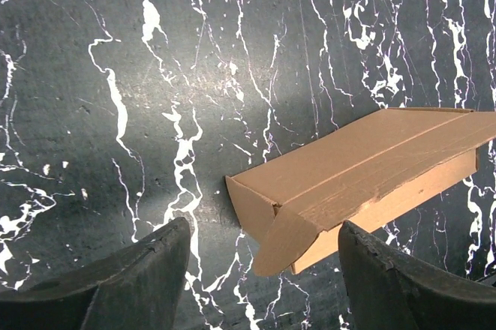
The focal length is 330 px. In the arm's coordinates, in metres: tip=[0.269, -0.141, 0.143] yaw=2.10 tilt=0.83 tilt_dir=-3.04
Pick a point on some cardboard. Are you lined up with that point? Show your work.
Cardboard: pixel (361, 175)
Going straight down, the gripper lands at: (199, 185)
Offset right in the image ~ 0.067 m
Offset up in the image ~ 0.016 m
Image right, in the arm's axes = (cos(yaw), sin(yaw)) = (cos(2.10), sin(2.10)) = (-0.505, 0.863)
Image up, in the arm's axes = (-sin(yaw), cos(yaw)) = (-0.863, -0.505)
Move = offset right * image right + offset up * image up = 0.067 * (-0.505, 0.863) + 0.016 * (-0.863, -0.505) = (-0.048, 0.050) m
Target = tip + move = (0.269, -0.141) + (-0.048, 0.050) = (0.221, -0.091) m
Distance to move = sqrt((-0.048)**2 + 0.050**2) = 0.069 m
Lined up (within 0.02 m)? 0.069 >= 0.02, so no
